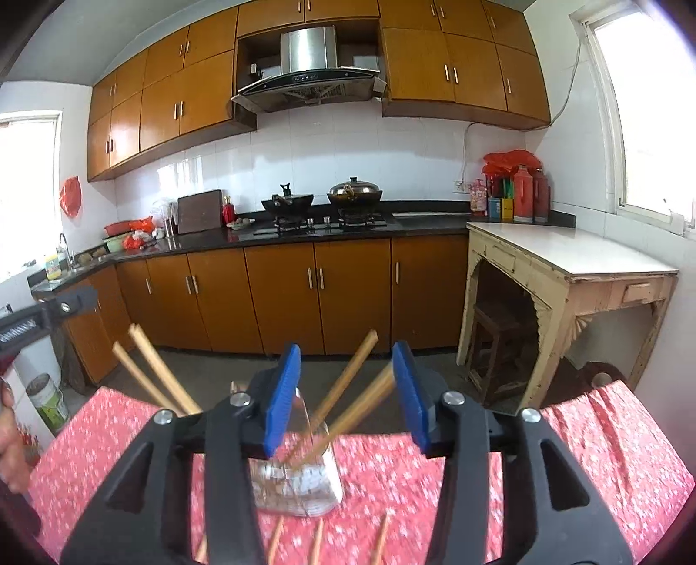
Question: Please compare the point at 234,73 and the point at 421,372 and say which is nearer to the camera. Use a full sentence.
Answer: Between the point at 234,73 and the point at 421,372, the one that comes first in depth is the point at 421,372.

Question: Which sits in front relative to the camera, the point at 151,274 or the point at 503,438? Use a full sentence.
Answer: Of the point at 151,274 and the point at 503,438, nearest the camera position is the point at 503,438.

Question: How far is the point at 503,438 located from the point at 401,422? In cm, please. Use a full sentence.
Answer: The 3D distance between the point at 503,438 and the point at 401,422 comes to 116 centimetres.

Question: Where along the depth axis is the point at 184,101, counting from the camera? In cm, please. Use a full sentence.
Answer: In this image, the depth of the point at 184,101 is roughly 118 centimetres.

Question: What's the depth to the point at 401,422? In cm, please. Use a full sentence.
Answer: In this image, the depth of the point at 401,422 is roughly 106 centimetres.

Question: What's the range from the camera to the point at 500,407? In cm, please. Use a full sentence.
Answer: In camera coordinates, the point at 500,407 has a depth of 100 centimetres.

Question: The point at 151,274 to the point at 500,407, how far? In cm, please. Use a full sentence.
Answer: The point at 151,274 and the point at 500,407 are 211 centimetres apart.

